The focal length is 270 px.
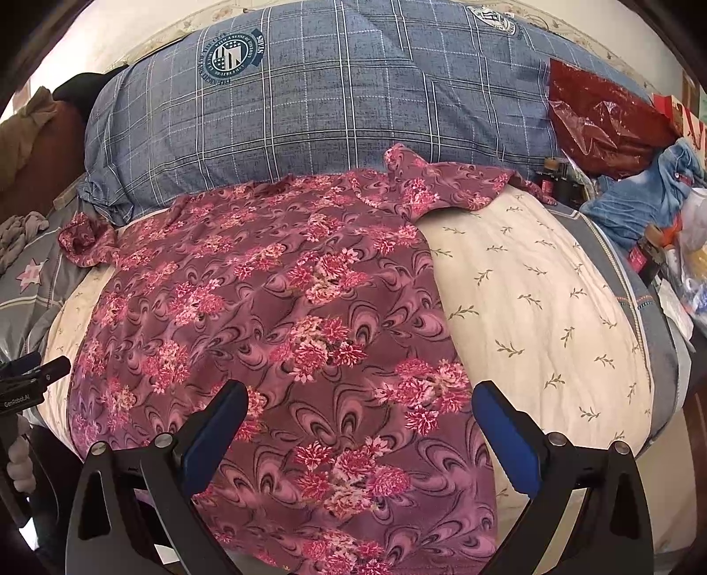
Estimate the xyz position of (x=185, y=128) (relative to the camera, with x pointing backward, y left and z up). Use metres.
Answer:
(-0.395, 0.360, 0.367)

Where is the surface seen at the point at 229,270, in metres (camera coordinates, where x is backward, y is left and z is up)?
(-0.267, 0.136, 0.035)

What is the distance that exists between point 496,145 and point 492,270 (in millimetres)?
351

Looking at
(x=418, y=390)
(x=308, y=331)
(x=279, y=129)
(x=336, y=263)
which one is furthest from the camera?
(x=279, y=129)

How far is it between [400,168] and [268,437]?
362 mm

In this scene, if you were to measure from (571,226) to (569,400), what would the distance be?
311mm

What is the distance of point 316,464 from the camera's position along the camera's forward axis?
0.514 feet

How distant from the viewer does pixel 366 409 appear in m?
0.175

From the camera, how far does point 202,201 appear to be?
1.360 ft

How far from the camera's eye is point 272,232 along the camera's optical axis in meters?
0.313

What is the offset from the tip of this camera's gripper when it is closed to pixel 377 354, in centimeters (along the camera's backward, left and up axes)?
(-6.7, -1.3, -0.1)

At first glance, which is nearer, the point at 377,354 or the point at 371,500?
the point at 371,500

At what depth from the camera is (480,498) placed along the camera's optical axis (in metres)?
0.129

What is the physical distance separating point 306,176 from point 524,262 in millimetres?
385

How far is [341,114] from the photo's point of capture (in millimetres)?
409

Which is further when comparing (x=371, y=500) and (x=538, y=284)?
(x=538, y=284)

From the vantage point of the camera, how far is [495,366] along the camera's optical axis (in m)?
0.189

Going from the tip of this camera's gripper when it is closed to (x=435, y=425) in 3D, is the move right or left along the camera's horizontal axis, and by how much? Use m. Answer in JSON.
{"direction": "right", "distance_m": 0.050}

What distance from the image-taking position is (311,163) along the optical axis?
1.496 ft

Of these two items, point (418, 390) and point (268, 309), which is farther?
point (268, 309)

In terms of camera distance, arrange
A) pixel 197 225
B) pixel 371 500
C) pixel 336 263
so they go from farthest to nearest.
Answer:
1. pixel 197 225
2. pixel 336 263
3. pixel 371 500

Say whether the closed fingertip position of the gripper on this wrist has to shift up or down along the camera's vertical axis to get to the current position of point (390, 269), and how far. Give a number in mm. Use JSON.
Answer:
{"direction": "up", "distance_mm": 68}

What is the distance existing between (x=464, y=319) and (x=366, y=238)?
5.10 inches

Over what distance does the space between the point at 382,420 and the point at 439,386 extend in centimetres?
4.6

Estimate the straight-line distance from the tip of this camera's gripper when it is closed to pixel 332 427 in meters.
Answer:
0.064

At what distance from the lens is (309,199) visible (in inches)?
14.96

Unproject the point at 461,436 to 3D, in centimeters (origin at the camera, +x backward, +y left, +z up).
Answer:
(-15.6, -6.8, -8.7)
